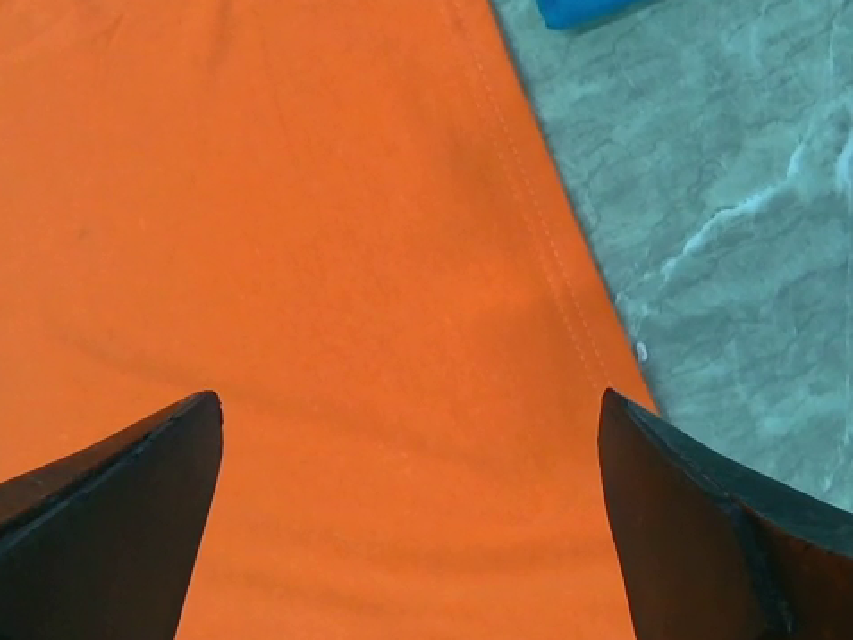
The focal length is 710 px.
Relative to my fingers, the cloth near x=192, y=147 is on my left.
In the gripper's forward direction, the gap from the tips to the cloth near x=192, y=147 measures 14.9 centimetres.
